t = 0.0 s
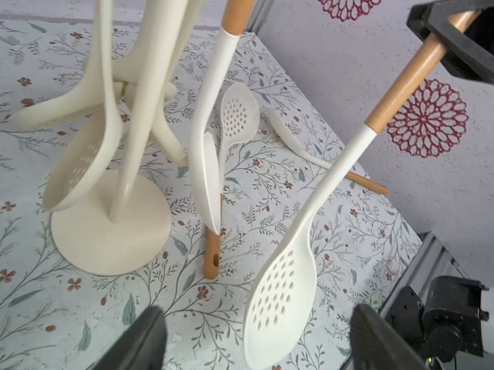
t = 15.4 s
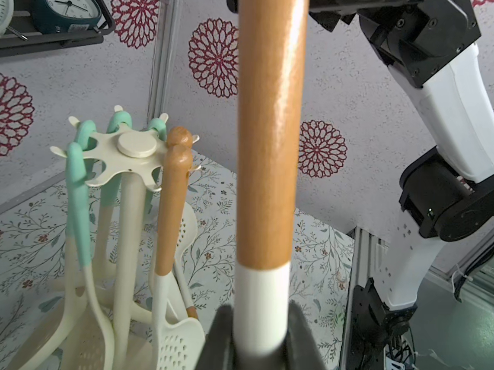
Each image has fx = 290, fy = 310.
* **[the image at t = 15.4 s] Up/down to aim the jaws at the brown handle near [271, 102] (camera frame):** up
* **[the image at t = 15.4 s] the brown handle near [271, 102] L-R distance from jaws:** right: 1 mm
